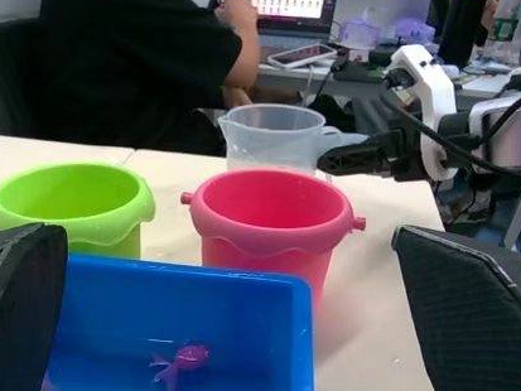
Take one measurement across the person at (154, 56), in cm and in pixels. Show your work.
True span ≈ 44.8 cm
Edge pixels: (36, 45), (258, 66)
Span in the image = sqrt((258 - 36)^2 + (66 - 45)^2) = 223 px
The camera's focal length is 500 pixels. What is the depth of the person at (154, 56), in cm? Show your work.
Depth = focal length * true span / span in the image = 500 * 44.8 / 223 = 100.4 cm
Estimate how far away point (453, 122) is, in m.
0.409
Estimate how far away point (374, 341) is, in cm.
36.9
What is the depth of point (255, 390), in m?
0.303
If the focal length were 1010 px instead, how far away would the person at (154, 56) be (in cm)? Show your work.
Depth = focal length * true span / span in the image = 1010 * 44.8 / 223 = 202.9 cm
